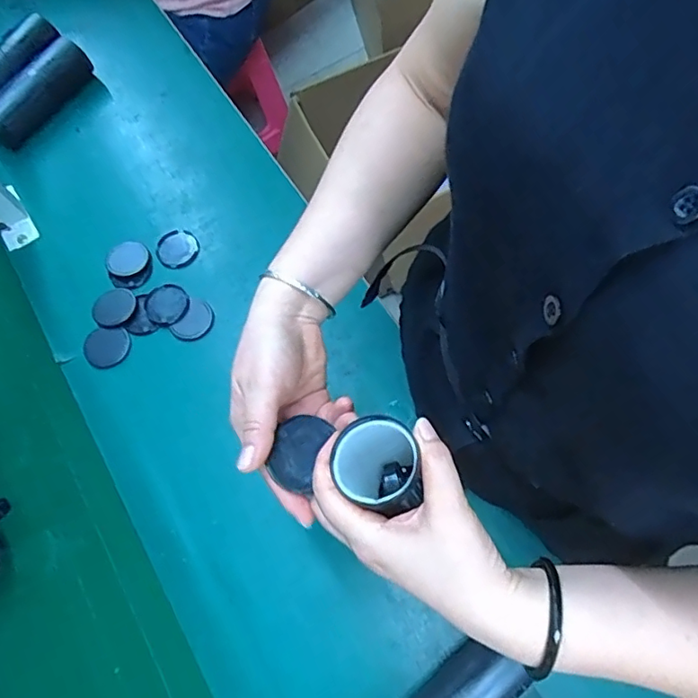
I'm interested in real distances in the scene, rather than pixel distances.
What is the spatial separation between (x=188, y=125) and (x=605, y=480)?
2.280 ft

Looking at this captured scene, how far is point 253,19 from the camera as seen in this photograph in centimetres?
109.9

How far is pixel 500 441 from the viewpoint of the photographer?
1.146 feet

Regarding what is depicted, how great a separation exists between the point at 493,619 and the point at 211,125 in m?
0.70

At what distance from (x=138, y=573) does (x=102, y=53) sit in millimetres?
699

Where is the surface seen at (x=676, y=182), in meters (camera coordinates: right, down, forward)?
(0.106, -0.054, 0.172)

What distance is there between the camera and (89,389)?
0.61 m

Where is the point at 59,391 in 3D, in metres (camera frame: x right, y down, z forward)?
(-0.318, 0.046, 0.618)

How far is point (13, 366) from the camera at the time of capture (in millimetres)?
751

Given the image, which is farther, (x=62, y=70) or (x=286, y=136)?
(x=286, y=136)

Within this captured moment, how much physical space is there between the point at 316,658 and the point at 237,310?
36.5cm

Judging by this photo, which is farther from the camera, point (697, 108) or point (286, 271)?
point (286, 271)

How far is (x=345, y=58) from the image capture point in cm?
180.2

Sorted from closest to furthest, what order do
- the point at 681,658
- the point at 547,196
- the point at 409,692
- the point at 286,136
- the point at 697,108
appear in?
the point at 697,108 → the point at 547,196 → the point at 681,658 → the point at 409,692 → the point at 286,136

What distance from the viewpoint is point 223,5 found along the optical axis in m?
1.01

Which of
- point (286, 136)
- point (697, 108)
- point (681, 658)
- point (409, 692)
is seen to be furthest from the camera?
point (286, 136)

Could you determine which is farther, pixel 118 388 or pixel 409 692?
pixel 118 388

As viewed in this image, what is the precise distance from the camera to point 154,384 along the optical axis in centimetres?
61.0

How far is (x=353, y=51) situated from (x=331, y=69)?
0.10 metres

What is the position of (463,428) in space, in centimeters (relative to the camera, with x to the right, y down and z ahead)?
(8.1, 5.6, 38.6)

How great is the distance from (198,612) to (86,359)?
296 mm

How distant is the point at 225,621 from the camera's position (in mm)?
515

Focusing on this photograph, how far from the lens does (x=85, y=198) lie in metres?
0.70
